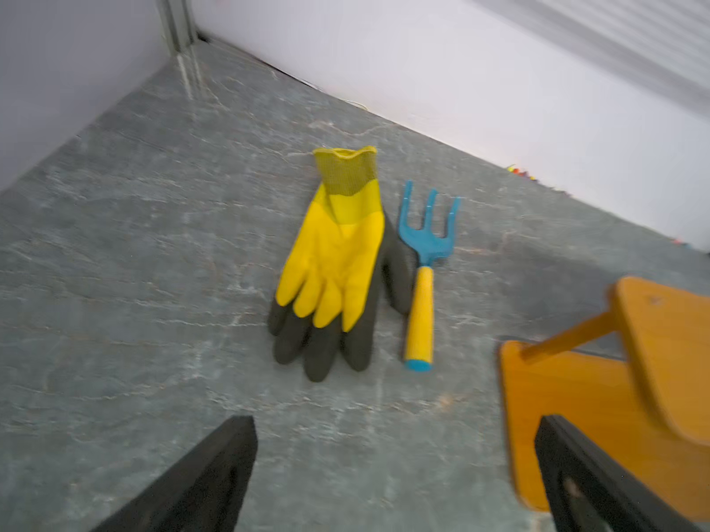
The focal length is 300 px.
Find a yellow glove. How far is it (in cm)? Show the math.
Position in the image: (346, 244)
Opposite edges: (320, 380), (376, 174)
Size in pixels = sqrt((376 - 320)**2 + (380 - 174)**2) = 213 px
Actual size ~ 20.4 cm
Depth = focal length * actual size / size in pixels = 300 * 20.4 / 213 = 28.7 cm
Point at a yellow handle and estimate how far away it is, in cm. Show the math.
Position in the image: (420, 326)
Opposite edges: (417, 370), (424, 266)
Size in pixels = sqrt((424 - 417)**2 + (370 - 266)**2) = 104 px
Actual size ~ 10.1 cm
Depth = focal length * actual size / size in pixels = 300 * 10.1 / 104 = 29.1 cm
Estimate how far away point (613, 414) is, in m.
0.312
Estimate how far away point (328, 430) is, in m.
0.236
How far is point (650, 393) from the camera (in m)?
0.167
